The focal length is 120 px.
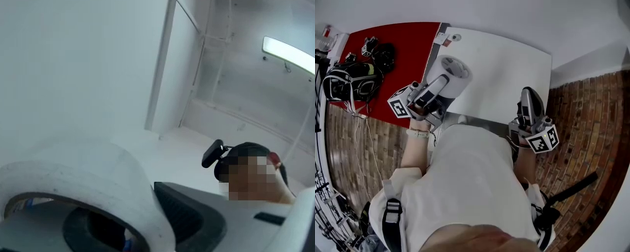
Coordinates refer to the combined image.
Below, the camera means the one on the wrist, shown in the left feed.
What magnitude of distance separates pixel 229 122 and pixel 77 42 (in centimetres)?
208.7

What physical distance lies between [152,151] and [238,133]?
4.699 feet

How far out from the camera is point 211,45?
170.9 cm

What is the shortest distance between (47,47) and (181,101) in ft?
5.367

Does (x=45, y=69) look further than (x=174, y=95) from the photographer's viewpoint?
No

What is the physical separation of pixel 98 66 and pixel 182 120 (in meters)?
1.708

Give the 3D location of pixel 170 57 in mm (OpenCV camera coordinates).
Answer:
(142, -667, 1056)

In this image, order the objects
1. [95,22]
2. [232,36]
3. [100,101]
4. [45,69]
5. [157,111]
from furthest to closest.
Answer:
1. [232,36]
2. [157,111]
3. [100,101]
4. [95,22]
5. [45,69]

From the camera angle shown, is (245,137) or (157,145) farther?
(245,137)

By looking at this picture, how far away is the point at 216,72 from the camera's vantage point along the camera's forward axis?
180.9cm

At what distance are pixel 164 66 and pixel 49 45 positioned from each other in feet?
2.982

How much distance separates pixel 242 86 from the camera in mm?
1663

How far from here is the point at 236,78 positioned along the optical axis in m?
1.680

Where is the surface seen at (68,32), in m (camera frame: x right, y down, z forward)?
(-0.389, -0.439, 0.349)

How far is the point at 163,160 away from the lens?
118.1 centimetres

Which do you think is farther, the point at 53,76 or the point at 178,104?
the point at 178,104

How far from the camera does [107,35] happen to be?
0.521 meters

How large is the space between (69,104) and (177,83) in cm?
120.7

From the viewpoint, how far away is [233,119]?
5.650 ft

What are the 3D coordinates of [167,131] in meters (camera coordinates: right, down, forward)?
(0.150, 0.080, 1.727)

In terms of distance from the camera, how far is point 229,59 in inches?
65.04

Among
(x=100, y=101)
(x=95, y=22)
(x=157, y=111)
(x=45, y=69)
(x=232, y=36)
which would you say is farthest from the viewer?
(x=232, y=36)

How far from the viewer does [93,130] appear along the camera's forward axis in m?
0.704
